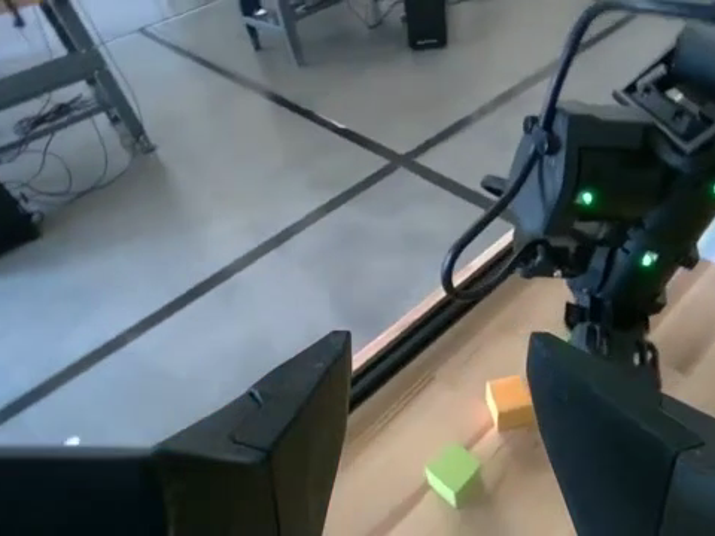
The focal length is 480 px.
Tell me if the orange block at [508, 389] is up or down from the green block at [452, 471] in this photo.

up

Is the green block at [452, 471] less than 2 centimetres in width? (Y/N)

N

